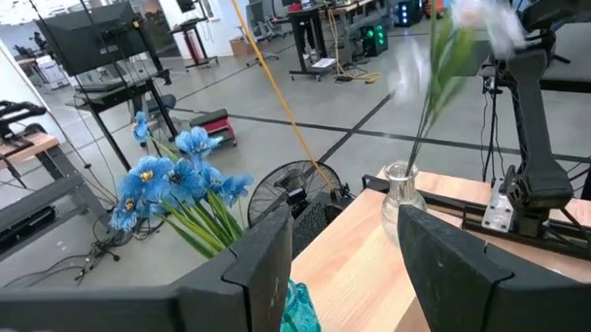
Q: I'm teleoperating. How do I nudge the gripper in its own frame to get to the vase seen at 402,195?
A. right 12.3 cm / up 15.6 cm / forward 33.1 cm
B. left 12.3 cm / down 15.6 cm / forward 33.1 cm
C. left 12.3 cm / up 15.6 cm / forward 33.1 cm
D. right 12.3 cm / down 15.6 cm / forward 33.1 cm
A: D
